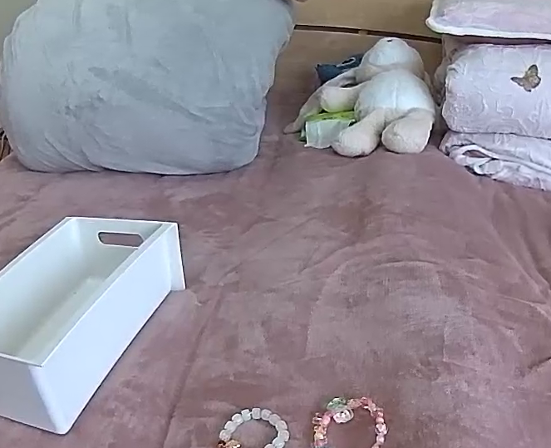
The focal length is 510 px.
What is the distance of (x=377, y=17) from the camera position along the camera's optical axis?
147.7cm

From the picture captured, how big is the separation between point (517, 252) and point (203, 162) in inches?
24.21

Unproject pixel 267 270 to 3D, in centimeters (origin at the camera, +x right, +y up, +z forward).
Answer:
(-1.1, -6.2, 68.9)

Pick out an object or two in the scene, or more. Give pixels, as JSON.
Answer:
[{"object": "empty white bin", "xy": [59, 316]}, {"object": "pastel bead bracelet", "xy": [351, 431]}, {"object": "white bead bracelet", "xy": [252, 434]}]

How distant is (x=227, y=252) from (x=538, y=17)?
830 millimetres

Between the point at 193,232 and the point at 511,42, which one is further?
the point at 511,42

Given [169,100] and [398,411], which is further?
[169,100]

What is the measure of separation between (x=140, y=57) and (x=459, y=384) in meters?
0.778

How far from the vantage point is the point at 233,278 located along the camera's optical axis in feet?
2.238

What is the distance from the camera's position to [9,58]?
0.906 meters

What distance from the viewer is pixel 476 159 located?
1079mm

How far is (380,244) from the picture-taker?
710 millimetres

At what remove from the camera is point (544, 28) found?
950 mm

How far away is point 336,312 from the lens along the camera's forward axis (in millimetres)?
592

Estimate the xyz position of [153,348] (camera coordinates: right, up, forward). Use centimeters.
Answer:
(-14.6, -13.7, 57.3)

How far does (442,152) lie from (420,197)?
32.1cm

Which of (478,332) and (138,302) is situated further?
(138,302)

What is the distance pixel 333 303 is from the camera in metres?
0.608
